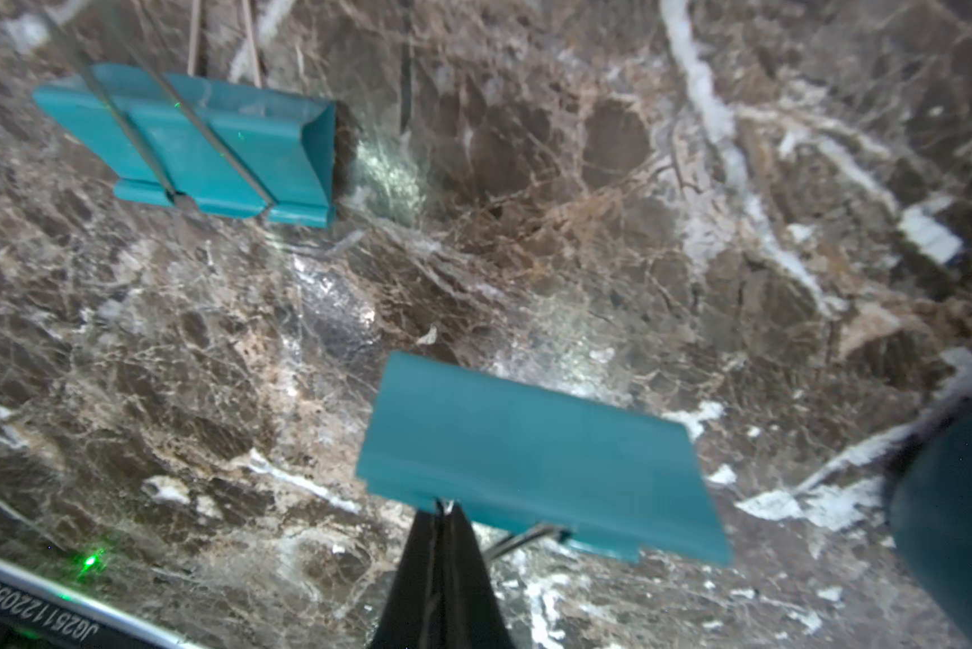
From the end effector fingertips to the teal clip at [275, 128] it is 9.1 centimeters.
